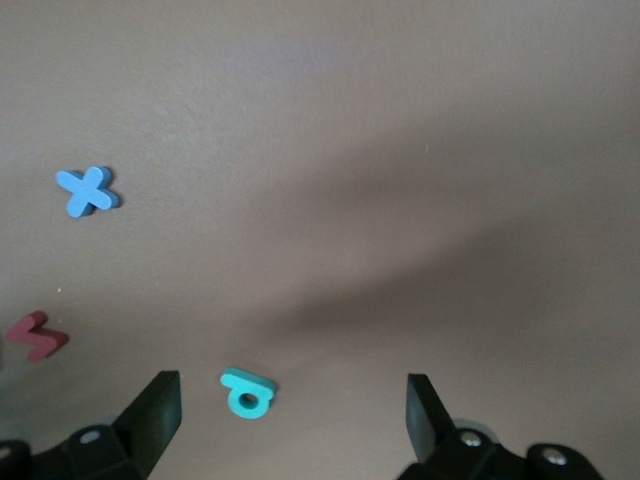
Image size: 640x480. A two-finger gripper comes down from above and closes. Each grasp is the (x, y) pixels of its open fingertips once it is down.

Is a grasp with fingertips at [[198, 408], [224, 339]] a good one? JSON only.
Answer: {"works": false, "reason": "slips"}

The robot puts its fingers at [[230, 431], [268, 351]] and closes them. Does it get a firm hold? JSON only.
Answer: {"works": true}

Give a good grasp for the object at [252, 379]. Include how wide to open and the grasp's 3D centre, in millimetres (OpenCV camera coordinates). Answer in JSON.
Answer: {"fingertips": [[232, 422], [258, 358]], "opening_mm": 46, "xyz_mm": [-46, 88, 228]}

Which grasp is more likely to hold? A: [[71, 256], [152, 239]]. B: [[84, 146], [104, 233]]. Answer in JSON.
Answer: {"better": "B", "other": "misses"}

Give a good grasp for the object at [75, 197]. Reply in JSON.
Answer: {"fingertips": [[51, 198], [135, 181]]}

